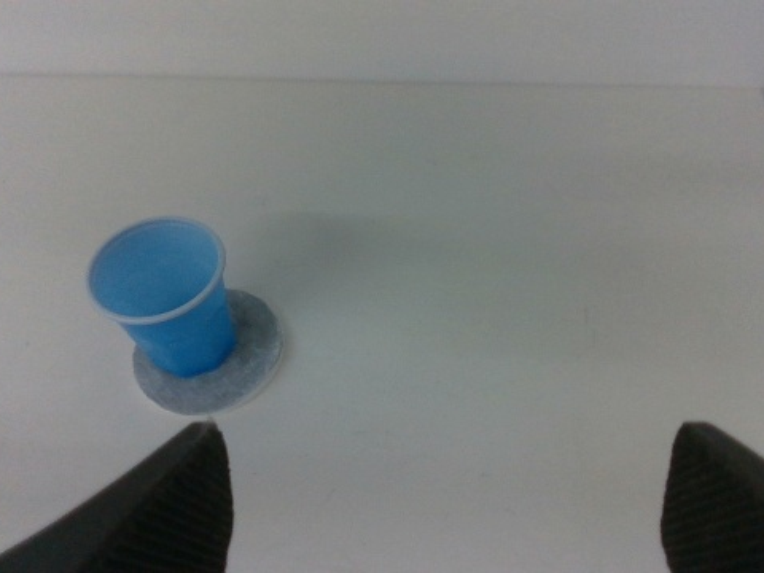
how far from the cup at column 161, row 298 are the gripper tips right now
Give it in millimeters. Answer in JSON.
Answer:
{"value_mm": 324}
